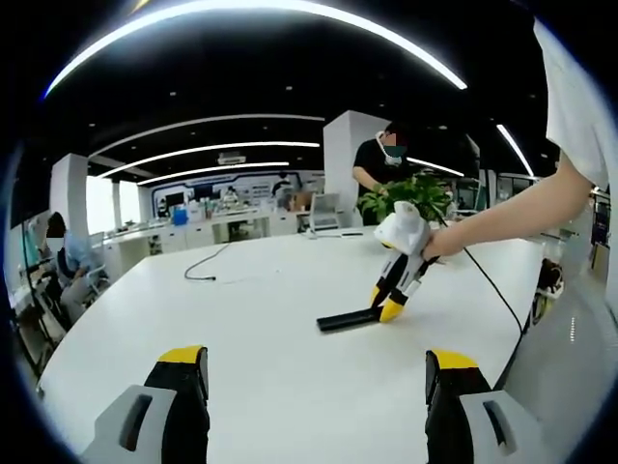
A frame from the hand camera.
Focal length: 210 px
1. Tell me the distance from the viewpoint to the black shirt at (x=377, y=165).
1335 mm
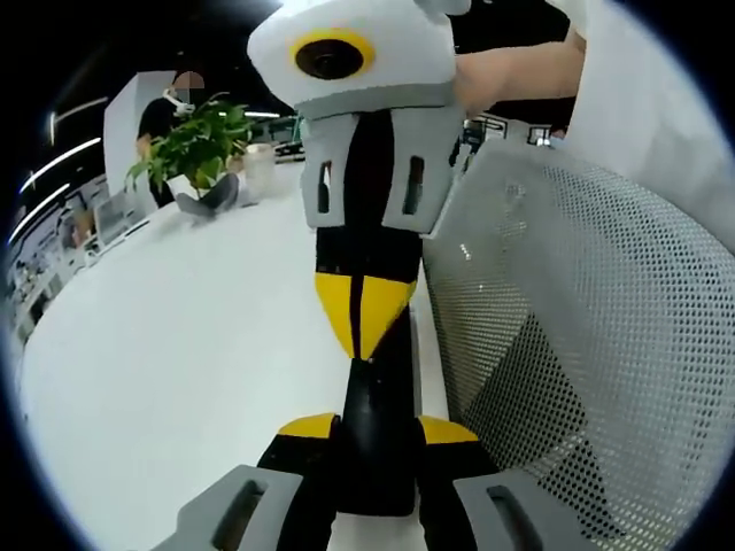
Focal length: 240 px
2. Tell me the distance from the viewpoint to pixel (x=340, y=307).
117 mm
